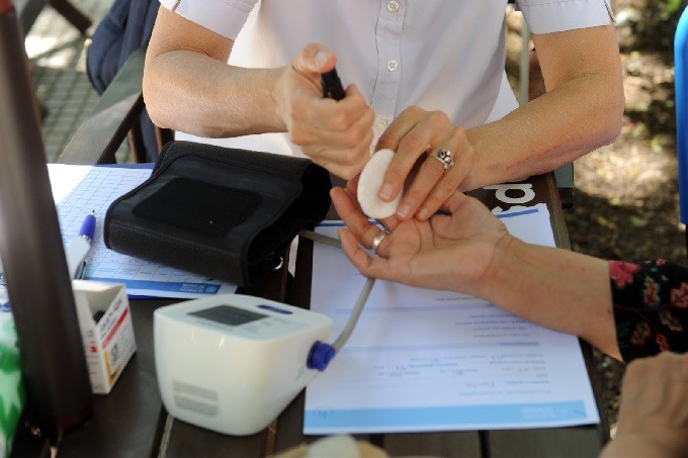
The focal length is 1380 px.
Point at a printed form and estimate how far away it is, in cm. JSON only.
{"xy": [441, 356], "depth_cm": 105.4}
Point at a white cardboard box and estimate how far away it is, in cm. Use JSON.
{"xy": [104, 331], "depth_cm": 101.3}
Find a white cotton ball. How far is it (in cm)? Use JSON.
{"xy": [374, 185], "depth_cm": 113.4}
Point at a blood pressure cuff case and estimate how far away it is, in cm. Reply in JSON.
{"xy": [218, 210], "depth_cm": 113.3}
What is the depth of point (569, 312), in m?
1.076
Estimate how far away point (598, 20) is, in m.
1.363
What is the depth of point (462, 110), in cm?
150.1
